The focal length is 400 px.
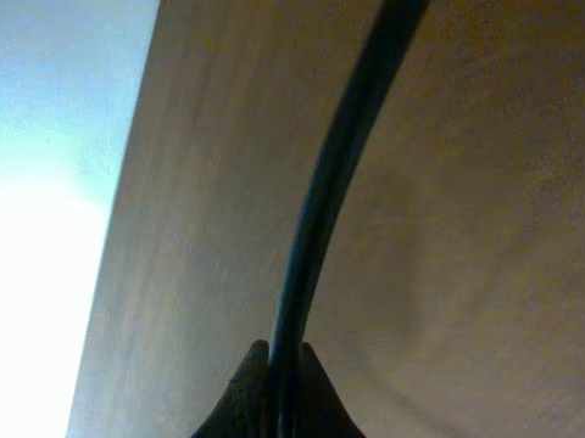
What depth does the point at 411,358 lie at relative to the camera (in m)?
0.197

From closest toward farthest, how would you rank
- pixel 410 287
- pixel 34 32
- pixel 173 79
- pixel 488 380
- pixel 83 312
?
pixel 488 380 → pixel 410 287 → pixel 34 32 → pixel 173 79 → pixel 83 312

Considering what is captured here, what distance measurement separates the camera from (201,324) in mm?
330

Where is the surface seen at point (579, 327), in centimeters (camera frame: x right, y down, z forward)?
(10.8, 4.1, 14.9)

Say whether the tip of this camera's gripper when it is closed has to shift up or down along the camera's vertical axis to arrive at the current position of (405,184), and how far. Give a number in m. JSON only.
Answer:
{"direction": "up", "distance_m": 0.052}

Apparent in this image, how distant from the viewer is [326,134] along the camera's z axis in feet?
0.738

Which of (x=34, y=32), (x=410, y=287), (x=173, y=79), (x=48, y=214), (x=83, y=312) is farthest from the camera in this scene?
(x=83, y=312)

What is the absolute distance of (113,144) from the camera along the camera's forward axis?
383 millimetres

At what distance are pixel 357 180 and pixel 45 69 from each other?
0.273 meters

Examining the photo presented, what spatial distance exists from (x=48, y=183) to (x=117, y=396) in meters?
0.261

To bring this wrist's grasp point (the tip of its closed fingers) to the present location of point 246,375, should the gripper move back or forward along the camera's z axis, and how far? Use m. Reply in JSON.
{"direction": "back", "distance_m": 0.021}

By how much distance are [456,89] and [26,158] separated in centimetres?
34.8

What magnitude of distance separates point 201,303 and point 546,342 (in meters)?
0.247

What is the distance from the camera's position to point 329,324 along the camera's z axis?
233mm

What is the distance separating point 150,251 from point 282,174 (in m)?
0.198

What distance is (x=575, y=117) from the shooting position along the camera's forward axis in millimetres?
148

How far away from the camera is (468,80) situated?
6.89 inches

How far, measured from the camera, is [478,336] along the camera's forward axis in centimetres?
17.5

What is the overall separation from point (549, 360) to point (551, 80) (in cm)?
11.0

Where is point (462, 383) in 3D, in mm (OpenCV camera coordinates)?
(77, 75, 180)

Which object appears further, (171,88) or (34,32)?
(171,88)

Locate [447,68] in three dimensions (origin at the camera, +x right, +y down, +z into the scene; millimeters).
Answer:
(71, -69, 181)

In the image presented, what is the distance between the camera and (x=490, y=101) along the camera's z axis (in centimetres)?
16.9

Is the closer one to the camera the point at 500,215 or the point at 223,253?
the point at 500,215

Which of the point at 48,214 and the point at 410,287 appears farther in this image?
the point at 48,214

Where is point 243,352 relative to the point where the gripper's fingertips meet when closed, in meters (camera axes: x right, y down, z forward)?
(-0.034, 0.064, 0.196)

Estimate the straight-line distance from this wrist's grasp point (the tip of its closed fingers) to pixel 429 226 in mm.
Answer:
120
